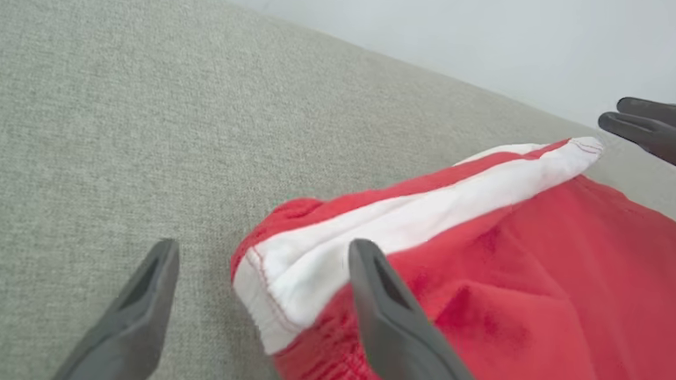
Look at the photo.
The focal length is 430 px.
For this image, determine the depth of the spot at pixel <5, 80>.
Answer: Roughly 13.5 cm.
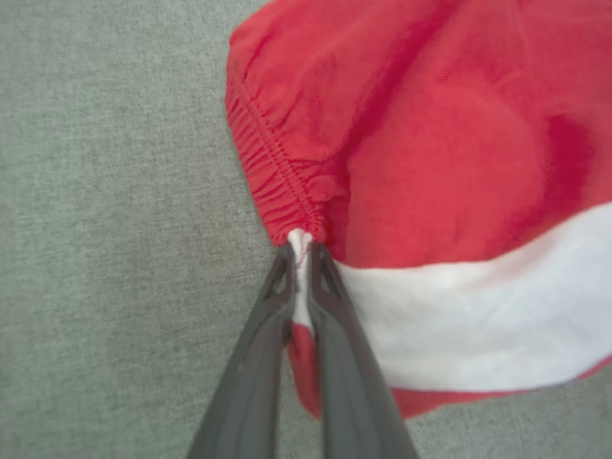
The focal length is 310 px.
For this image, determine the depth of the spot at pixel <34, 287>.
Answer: Roughly 8.5 cm.
